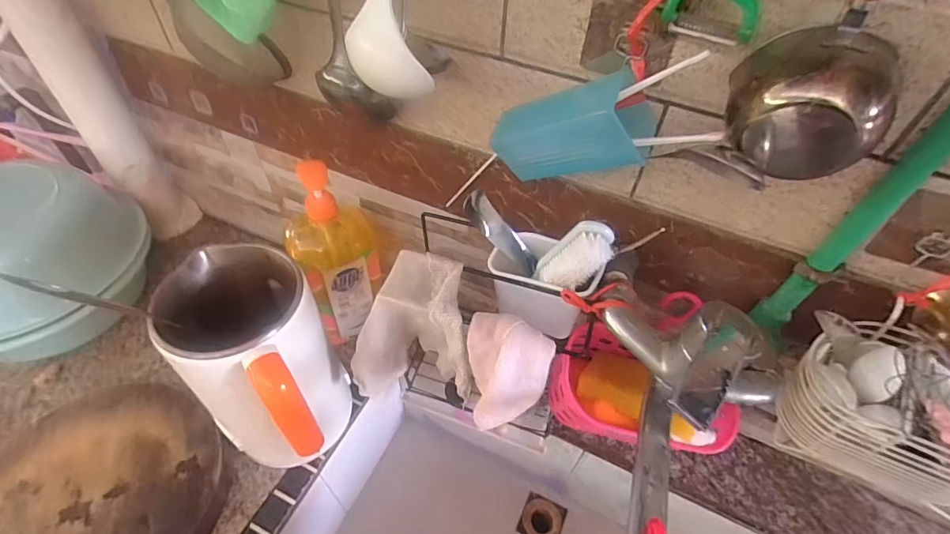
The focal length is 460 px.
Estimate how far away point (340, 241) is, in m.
0.571
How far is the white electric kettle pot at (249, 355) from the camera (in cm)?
51.8
